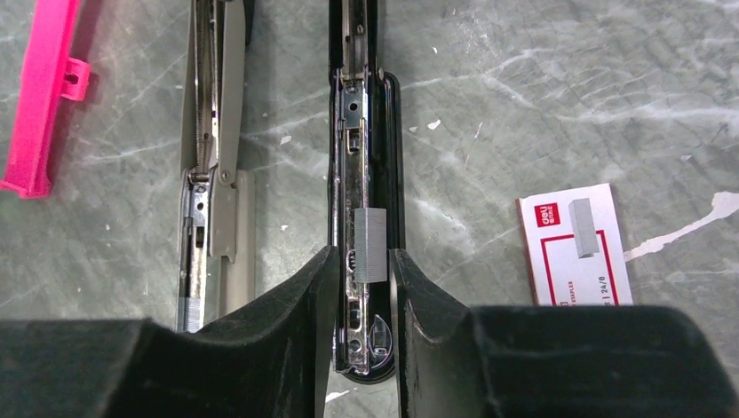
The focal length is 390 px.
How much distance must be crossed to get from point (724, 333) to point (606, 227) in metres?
0.07

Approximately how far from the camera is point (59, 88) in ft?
0.79

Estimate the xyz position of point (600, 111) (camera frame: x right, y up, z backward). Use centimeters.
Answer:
(11.0, 4.6, -17.8)

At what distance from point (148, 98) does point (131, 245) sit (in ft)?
0.30

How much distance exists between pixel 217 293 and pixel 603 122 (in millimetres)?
208

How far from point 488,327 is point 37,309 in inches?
12.68

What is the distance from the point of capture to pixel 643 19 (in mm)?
176

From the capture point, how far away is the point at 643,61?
17.5cm

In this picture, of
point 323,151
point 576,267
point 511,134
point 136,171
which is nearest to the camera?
point 576,267

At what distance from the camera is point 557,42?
0.18 metres

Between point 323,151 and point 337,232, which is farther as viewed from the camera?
point 323,151

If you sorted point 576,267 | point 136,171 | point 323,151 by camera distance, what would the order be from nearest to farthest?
point 576,267 → point 323,151 → point 136,171

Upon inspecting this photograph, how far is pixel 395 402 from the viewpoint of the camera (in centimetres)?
19.5

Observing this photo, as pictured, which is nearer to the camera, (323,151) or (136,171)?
(323,151)

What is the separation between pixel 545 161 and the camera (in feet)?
0.60

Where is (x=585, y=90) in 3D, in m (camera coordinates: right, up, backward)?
(0.103, 0.057, -0.180)

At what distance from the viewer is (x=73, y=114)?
0.26 metres

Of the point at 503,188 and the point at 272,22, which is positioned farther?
the point at 272,22

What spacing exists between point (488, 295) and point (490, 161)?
0.215 ft

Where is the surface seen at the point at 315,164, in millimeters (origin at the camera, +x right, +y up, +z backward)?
(-29, 24, -212)

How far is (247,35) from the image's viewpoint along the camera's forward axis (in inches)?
8.69

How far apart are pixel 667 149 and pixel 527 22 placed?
0.09 m

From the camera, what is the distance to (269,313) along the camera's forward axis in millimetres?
84
